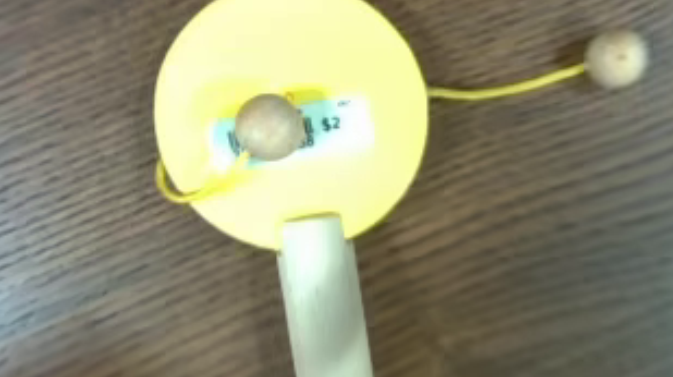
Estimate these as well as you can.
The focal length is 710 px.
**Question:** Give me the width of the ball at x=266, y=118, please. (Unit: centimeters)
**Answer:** 1.2cm

